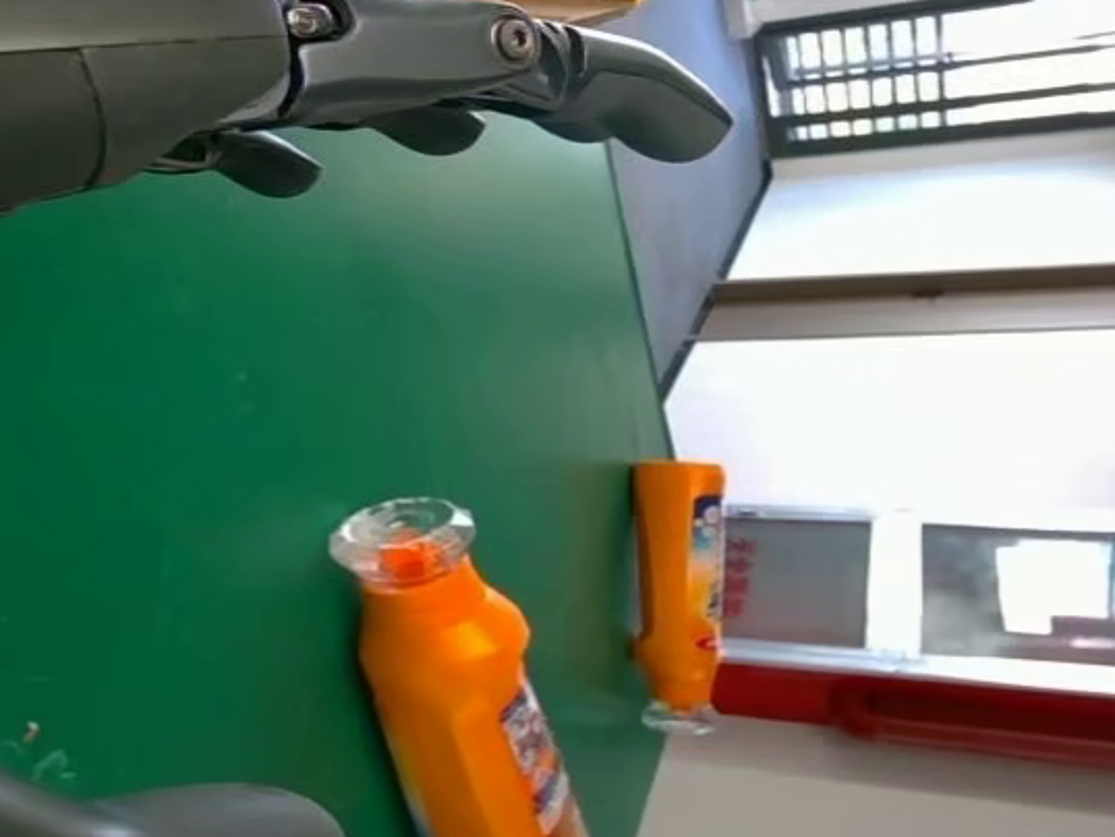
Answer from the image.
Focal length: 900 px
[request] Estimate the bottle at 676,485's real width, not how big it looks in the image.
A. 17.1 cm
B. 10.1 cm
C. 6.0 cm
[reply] C. 6.0 cm
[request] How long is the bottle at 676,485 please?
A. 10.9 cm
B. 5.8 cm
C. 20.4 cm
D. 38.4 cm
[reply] C. 20.4 cm
